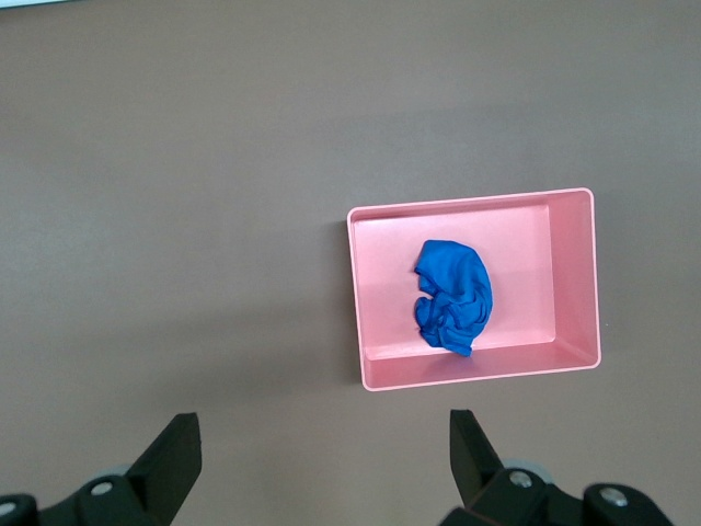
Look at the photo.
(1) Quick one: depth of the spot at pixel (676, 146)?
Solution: 64.3 centimetres
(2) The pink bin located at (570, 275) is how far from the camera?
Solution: 61.1 centimetres
